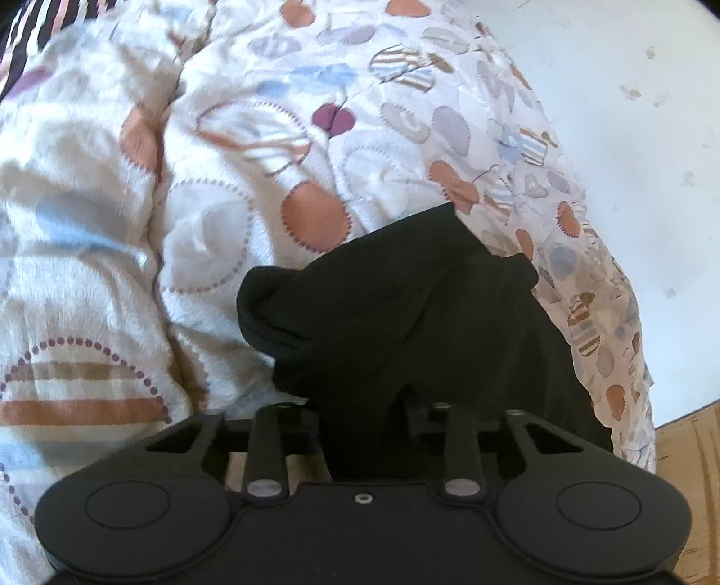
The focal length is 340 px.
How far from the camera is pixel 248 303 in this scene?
0.459ft

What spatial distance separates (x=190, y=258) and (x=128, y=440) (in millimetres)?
85

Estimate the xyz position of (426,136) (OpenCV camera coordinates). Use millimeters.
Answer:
(57, -156, 271)

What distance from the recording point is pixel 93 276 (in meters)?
0.10

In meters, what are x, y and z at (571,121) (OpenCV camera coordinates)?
(0.834, -0.756, 0.998)

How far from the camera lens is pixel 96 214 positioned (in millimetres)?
113

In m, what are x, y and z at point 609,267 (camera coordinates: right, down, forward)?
(0.411, -0.071, 0.451)

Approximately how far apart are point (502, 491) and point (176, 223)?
0.17 meters

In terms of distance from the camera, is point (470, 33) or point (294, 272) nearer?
point (294, 272)

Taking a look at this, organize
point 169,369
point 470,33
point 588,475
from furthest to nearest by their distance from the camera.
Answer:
point 470,33, point 169,369, point 588,475

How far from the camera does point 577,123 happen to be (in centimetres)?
98.7

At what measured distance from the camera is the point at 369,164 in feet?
0.77

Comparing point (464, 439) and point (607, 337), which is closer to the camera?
point (464, 439)

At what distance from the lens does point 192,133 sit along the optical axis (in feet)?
0.55

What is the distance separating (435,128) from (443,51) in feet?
0.48

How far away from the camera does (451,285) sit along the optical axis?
20.6 cm

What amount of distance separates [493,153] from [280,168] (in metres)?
0.28

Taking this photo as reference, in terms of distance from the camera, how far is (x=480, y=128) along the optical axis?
0.33 metres

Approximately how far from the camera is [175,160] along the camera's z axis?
157 millimetres

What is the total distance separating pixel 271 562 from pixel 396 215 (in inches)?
8.86

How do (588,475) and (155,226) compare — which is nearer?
(588,475)

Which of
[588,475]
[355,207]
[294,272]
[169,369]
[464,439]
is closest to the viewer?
[588,475]

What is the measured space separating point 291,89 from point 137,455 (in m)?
0.28
